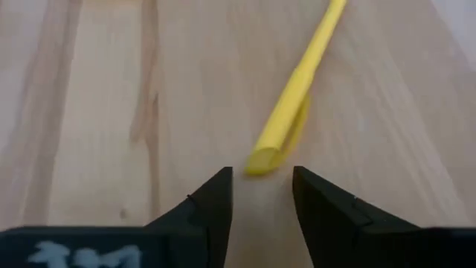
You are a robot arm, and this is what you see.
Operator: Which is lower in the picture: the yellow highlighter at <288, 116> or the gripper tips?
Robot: The gripper tips
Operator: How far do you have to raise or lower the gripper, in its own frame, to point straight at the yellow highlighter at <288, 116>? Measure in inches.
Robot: Up 0.9 in
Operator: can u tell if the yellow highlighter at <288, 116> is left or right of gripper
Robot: Right
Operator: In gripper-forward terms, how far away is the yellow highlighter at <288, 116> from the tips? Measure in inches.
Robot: 0.7 in
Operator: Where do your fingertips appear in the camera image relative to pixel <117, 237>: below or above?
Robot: Above
